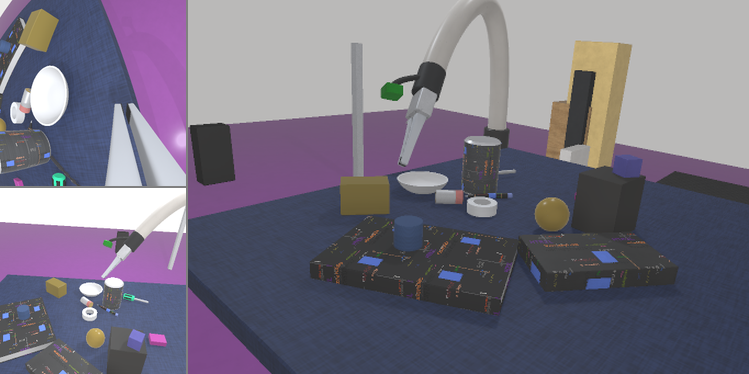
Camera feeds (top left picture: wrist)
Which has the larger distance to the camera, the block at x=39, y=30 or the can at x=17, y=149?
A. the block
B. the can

A. the block

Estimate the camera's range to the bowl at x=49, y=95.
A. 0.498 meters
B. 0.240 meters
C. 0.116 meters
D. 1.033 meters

B. 0.240 meters

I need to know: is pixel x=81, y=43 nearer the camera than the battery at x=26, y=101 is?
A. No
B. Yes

B. Yes

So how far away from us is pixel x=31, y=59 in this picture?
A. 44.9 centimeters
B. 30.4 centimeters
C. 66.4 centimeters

B. 30.4 centimeters

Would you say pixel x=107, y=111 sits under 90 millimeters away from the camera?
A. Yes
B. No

B. No

